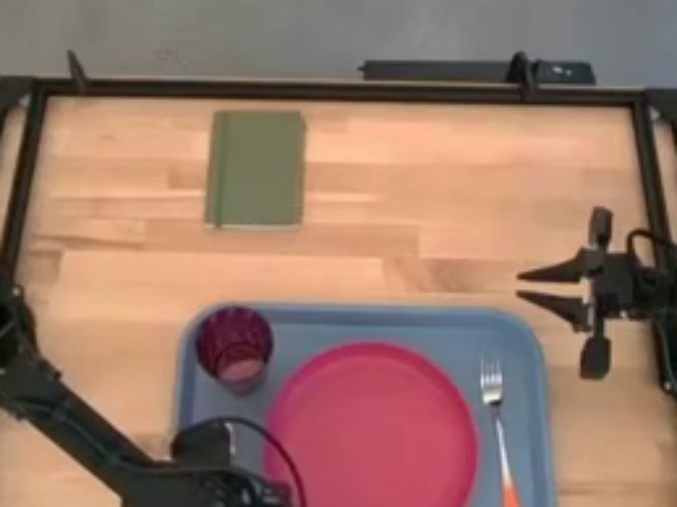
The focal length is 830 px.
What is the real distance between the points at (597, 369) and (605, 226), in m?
0.158
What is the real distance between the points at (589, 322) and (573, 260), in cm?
7.0
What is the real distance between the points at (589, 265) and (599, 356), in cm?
10.3
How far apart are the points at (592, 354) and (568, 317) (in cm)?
7.0
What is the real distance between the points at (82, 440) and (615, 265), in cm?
53.8
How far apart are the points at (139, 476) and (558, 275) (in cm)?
50.4
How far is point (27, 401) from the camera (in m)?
0.655
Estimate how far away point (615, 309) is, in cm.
83.9
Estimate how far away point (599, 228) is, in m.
0.911
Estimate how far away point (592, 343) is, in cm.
87.3
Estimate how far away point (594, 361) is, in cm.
86.7
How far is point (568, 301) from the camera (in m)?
0.905
